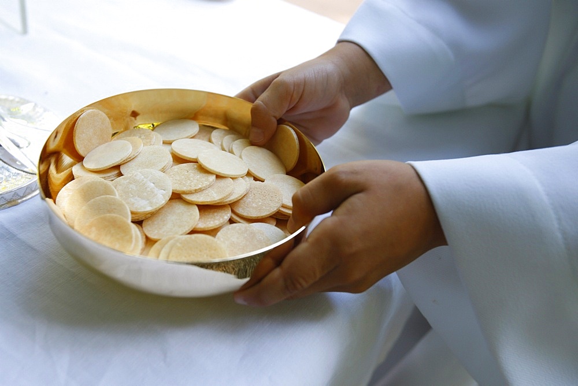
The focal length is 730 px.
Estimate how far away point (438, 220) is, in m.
0.389
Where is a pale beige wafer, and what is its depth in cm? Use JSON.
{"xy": [193, 249], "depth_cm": 36.1}
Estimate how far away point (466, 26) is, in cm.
52.6
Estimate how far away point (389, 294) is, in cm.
41.8
